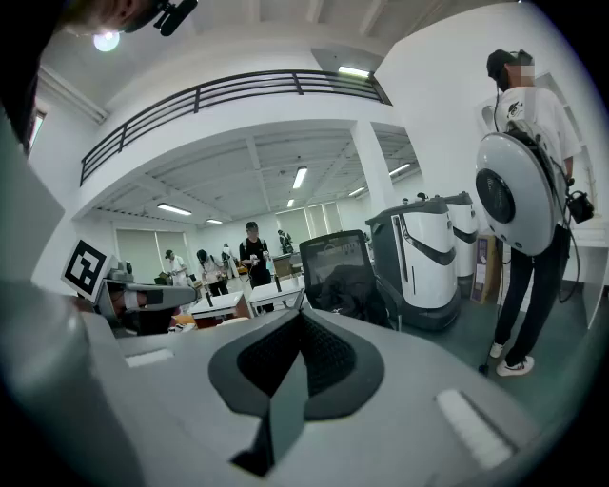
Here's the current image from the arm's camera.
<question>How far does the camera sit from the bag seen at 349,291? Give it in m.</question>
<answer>About 0.75 m.</answer>
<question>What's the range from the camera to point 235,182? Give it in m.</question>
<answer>3.25 m from the camera.</answer>
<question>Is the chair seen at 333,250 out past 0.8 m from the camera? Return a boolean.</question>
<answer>True</answer>
